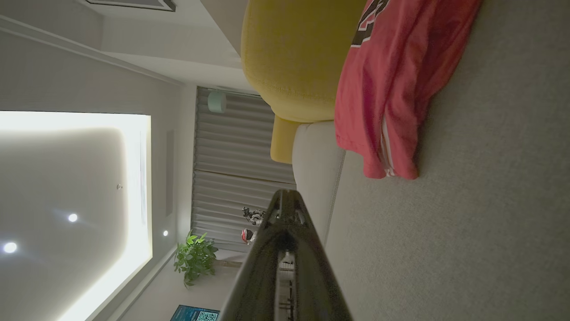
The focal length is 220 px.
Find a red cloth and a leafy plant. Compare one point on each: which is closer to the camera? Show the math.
Red cloth: at (412, 34), depth ≈ 17.1 cm
Leafy plant: at (194, 252), depth ≈ 341.1 cm
Comparison: 17.1 < 341.1
Answer: red cloth
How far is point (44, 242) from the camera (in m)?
1.758
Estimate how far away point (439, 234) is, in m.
0.180
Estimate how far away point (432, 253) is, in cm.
18.5
